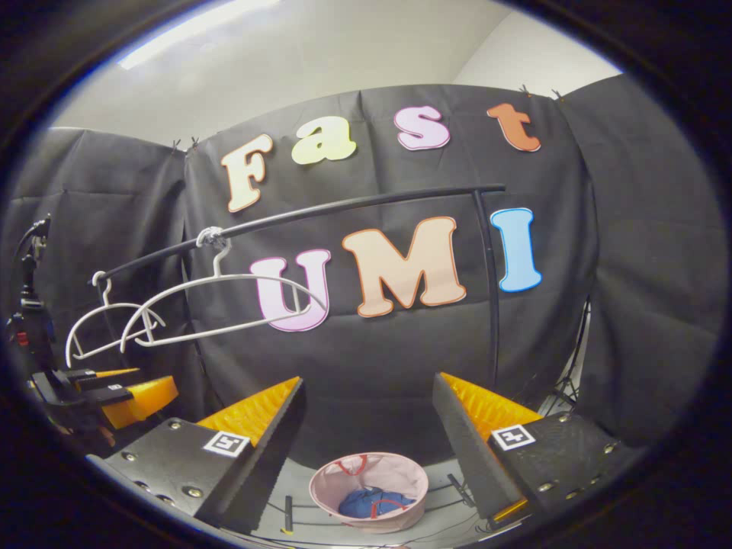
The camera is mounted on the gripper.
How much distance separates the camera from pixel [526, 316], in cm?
It's 66.6 cm away.
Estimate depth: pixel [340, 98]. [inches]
About 29.6 in from the camera.
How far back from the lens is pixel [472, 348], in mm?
Somewhere near 705 mm.
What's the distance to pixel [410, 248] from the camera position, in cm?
Close to 73.1 cm.
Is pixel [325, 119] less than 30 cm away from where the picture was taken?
nope
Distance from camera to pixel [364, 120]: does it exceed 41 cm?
yep
